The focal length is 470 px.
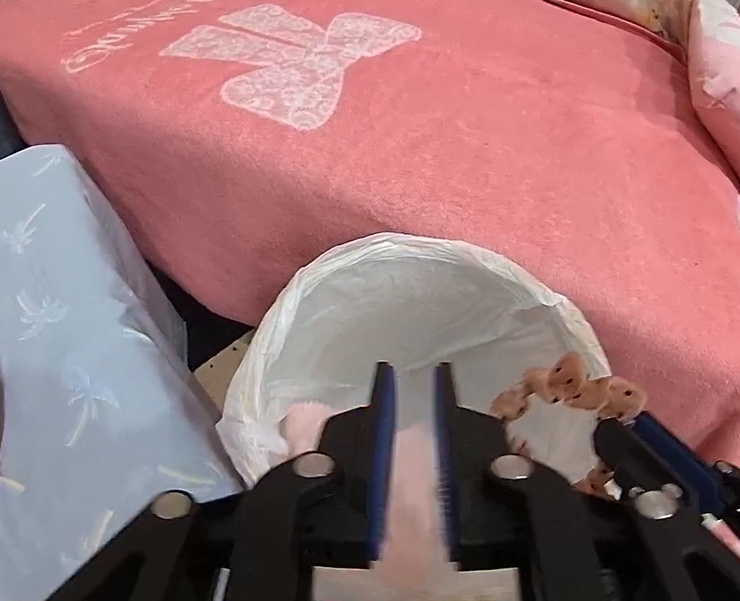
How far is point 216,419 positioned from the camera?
29.2 centimetres

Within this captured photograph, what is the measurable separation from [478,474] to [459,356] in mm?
337

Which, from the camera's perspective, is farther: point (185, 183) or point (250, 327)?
point (250, 327)

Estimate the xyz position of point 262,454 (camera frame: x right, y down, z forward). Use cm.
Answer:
(-5.8, 8.3, 23.6)

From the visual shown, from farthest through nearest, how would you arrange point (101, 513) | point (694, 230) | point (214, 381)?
point (214, 381)
point (694, 230)
point (101, 513)

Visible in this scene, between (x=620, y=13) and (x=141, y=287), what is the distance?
0.882 m

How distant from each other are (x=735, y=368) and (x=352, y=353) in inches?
13.44

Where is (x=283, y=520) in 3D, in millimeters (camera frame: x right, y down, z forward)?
(-15, 36, 70)

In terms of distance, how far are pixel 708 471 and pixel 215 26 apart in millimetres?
573

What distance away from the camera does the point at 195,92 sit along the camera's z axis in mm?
363

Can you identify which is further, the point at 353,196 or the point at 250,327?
the point at 250,327

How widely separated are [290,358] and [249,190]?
14.6cm

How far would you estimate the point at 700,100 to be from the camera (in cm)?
41.9

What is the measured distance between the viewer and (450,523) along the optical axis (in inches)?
2.92

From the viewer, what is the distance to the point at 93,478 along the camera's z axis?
0.734 ft

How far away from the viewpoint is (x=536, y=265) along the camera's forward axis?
0.324m

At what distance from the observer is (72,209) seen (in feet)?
1.084

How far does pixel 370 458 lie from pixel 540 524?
3.6 centimetres

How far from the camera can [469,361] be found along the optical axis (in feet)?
1.347

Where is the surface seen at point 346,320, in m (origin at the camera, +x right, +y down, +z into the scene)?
(-0.018, 0.016, 0.368)

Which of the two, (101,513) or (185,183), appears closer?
(101,513)

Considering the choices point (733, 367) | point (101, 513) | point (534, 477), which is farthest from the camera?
point (733, 367)

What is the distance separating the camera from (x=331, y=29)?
1.548 ft
